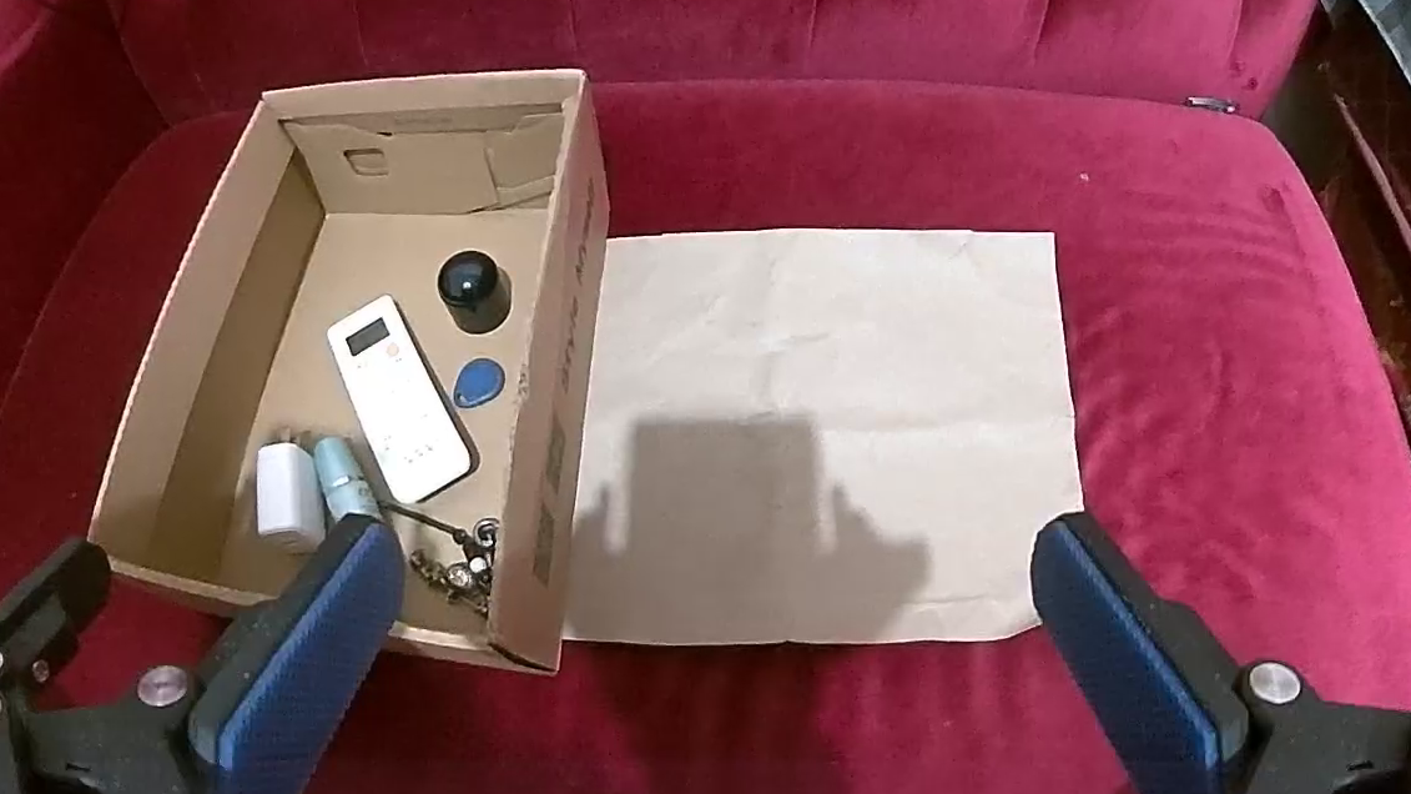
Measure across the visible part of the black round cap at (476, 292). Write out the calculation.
Real span ~ 4.6 cm
Edge pixels: (452, 256), (496, 323)
Apparent span = sqrt((496 - 452)**2 + (323 - 256)**2) = 80 px
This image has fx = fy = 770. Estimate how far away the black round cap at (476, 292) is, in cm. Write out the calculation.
Depth = focal length * real span / apparent span = 770 * 4.6 / 80 = 44.3 cm
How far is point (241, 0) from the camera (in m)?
0.52
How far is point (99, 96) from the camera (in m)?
0.51
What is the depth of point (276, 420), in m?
0.41
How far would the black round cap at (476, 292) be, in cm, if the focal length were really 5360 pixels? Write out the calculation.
Depth = focal length * real span / apparent span = 5360 * 4.6 / 80 = 308.2 cm
